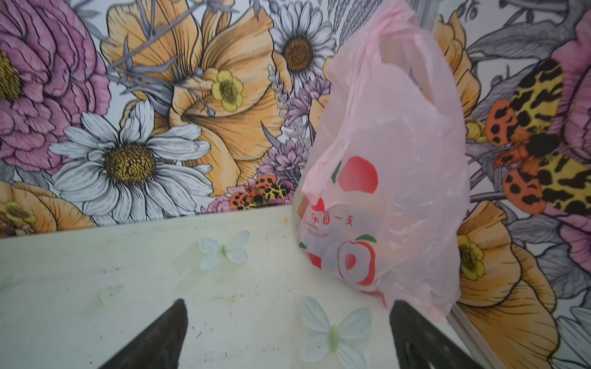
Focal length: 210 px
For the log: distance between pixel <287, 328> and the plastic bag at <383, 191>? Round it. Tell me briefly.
About 9 inches, straight-line.
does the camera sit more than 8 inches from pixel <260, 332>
Yes
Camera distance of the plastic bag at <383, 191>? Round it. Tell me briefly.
Estimated at 9 inches.
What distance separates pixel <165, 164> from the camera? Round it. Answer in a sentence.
It's about 18 inches away.
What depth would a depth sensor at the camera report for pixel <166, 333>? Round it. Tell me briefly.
Approximately 3 inches.
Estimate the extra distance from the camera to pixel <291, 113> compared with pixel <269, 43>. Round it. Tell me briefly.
Close to 3 inches.
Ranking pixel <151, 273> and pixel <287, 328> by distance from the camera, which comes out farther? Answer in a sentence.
Pixel <151, 273> lies farther out.
